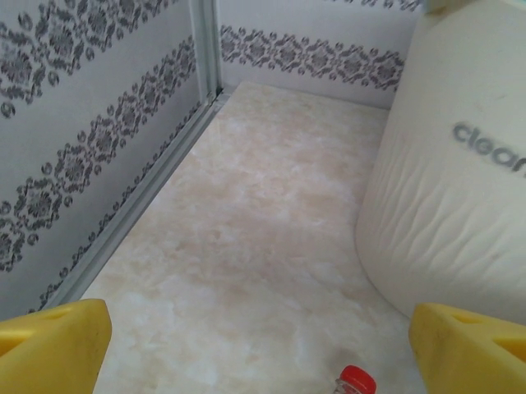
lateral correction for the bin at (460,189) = right
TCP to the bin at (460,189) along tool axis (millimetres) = 129
